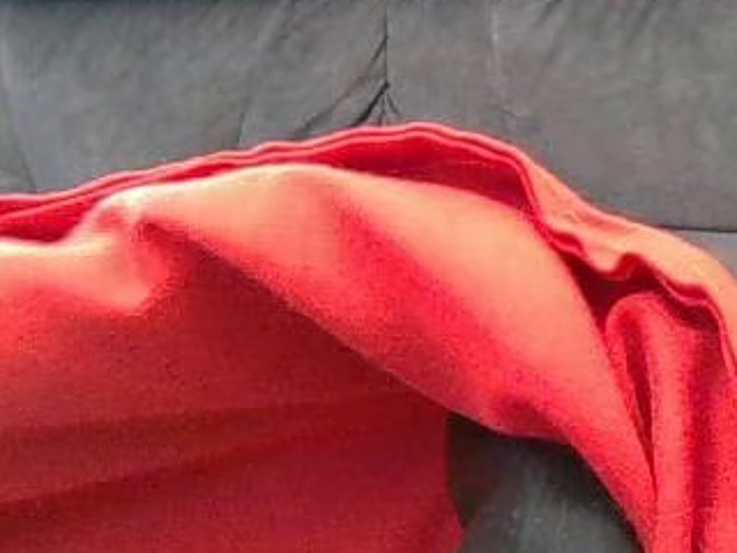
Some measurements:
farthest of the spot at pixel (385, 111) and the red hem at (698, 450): The spot at pixel (385, 111).
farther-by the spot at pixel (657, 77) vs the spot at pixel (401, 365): 60cm.
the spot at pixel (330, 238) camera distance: 7cm.
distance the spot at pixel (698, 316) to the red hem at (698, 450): 1cm.
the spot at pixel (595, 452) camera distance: 6cm.
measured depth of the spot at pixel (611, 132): 69cm.
